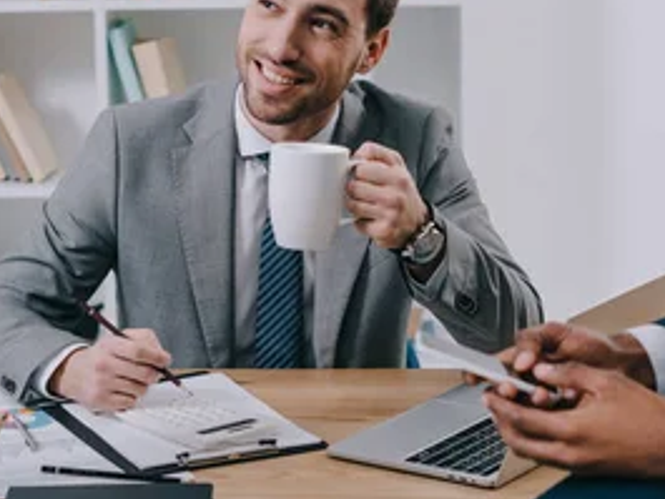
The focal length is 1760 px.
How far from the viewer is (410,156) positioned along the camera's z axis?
2.39m

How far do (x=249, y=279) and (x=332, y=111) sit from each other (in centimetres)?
25

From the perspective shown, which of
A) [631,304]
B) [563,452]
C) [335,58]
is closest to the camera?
[563,452]

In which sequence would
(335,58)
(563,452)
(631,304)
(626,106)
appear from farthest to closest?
(626,106)
(335,58)
(631,304)
(563,452)

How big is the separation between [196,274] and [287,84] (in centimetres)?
28

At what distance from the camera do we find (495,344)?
7.30 ft

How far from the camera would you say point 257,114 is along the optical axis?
2.32 metres

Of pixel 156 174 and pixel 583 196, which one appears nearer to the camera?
pixel 156 174

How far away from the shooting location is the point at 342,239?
7.53 feet

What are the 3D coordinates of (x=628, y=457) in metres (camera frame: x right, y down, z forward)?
(0.26, 0.18, 1.55)

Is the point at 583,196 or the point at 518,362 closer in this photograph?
the point at 518,362

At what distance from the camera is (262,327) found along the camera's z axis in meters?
2.29

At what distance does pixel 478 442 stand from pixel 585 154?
2.21m

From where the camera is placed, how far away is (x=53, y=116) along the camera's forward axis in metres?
3.97

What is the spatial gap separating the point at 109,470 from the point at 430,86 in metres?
2.33

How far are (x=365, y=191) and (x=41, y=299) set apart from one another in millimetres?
523

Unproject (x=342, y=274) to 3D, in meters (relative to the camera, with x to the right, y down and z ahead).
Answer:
(0.01, 0.03, 2.26)

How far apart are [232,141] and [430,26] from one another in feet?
5.34

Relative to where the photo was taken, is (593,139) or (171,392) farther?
(593,139)

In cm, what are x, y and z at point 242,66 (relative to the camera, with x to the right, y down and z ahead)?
(-12, -24, 234)

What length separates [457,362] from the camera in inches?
61.8

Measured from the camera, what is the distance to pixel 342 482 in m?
1.70

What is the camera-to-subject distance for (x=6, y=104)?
147 inches
